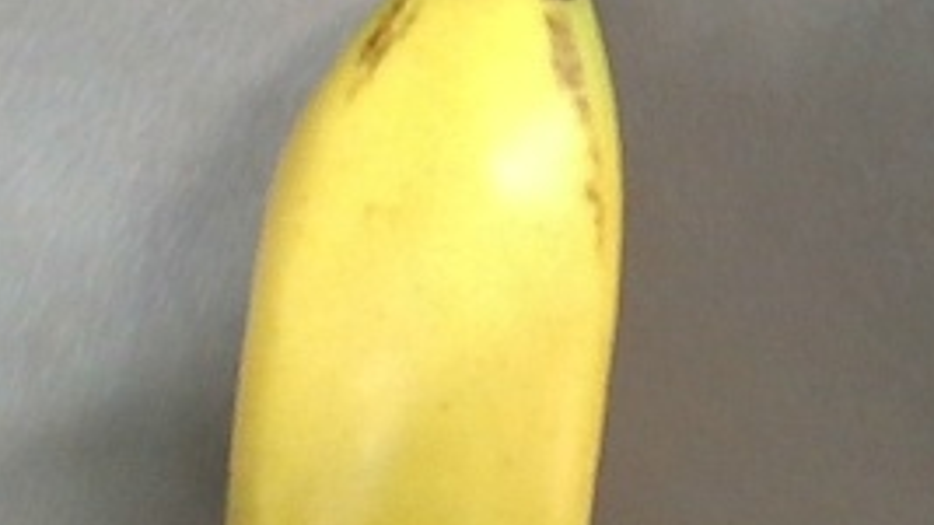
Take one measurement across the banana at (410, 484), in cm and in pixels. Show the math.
Actual size ≈ 3.5 cm
Endpoints: (233, 465), (588, 504)
Size in the image = √((588 − 233)² + (504 − 465)²) = 357 px
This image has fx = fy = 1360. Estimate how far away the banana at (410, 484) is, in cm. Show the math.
Depth = focal length × actual size / size in the image = 1360 × 3.5 / 357 = 13.3 cm
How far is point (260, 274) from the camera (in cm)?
13.2
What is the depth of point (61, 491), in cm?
17.6
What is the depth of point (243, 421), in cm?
13.2
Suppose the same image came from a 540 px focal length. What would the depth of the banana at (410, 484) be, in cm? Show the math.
Depth = focal length × actual size / size in the image = 540 × 3.5 / 357 = 5.3 cm
